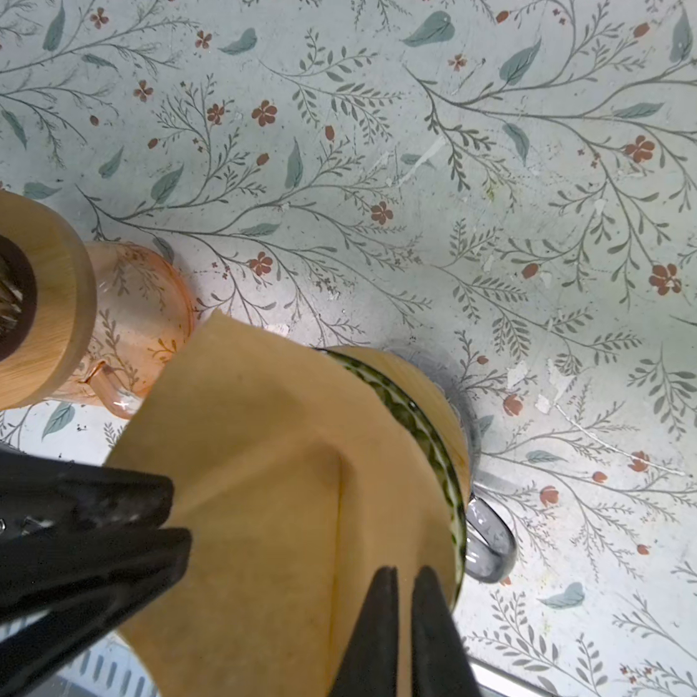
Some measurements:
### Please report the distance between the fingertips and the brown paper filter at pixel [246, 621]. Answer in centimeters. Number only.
4.6

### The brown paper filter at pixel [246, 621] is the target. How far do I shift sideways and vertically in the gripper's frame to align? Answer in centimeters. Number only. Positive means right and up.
-4.0, -2.0

